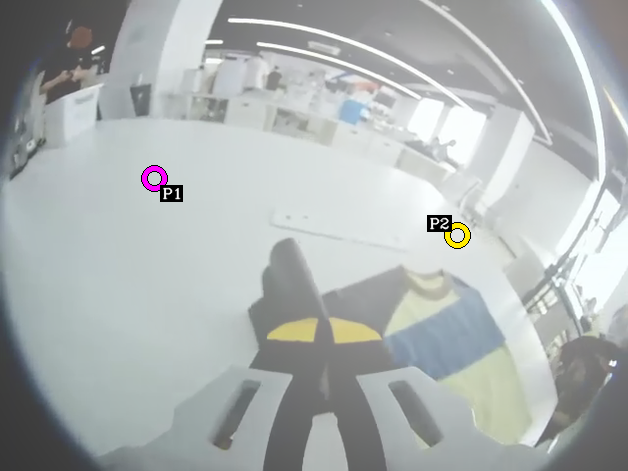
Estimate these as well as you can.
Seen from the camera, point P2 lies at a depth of 577 mm.
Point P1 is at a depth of 322 mm.
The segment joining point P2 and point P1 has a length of 843 mm.
